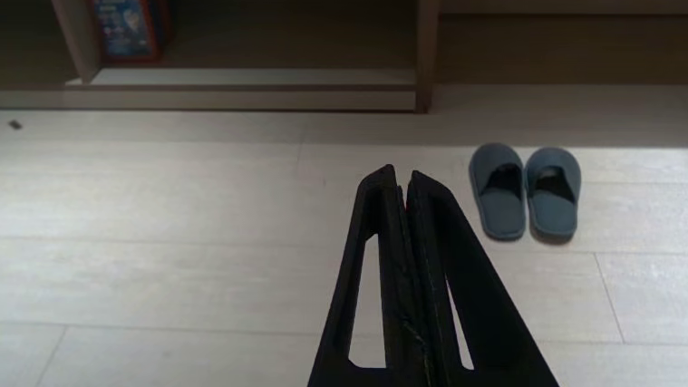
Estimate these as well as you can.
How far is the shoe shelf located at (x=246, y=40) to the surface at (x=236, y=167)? 0.44 m
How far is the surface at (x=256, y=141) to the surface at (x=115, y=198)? 0.33 m
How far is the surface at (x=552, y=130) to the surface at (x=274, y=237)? 0.69 m
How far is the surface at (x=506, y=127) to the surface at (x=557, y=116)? 0.13 m
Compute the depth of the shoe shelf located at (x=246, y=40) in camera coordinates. 1.55 m
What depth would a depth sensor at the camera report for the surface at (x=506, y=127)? 1.35 m
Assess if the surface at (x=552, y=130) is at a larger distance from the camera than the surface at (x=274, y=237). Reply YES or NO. YES
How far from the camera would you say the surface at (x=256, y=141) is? 1.34 m
